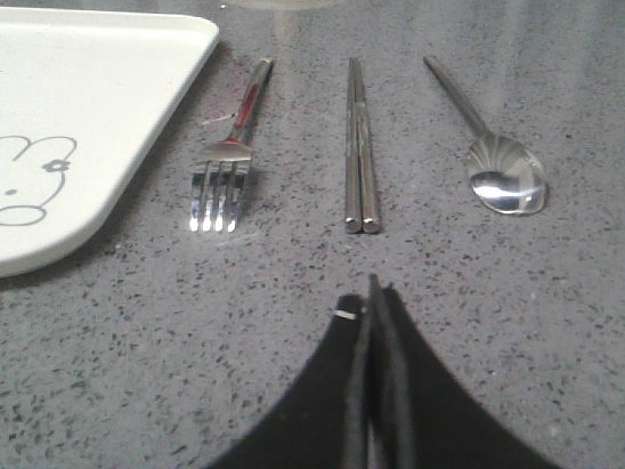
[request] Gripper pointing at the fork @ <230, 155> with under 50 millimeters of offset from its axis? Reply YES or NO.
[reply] NO
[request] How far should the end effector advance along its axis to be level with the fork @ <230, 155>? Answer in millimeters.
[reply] 139
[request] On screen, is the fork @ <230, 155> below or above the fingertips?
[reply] above
